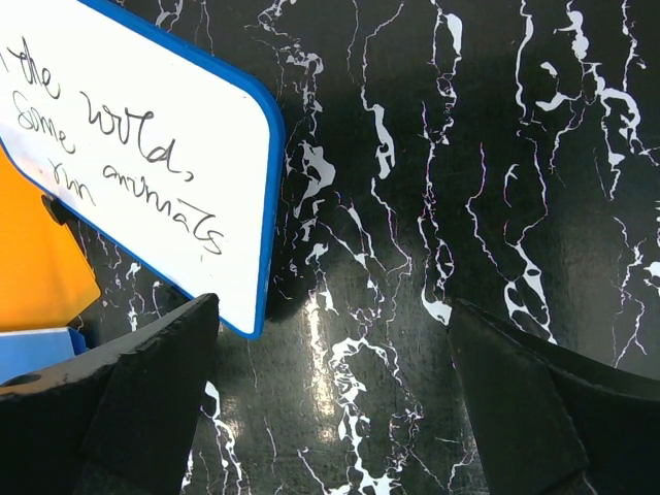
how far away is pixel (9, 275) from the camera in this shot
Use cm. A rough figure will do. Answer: The camera is 44 cm from pixel (9, 275).
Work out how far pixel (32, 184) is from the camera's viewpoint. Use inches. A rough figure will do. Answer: Close to 16 in.
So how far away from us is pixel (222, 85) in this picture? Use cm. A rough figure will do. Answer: 17 cm.
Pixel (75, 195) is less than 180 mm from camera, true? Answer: Nope.
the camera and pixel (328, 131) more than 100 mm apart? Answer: Yep.
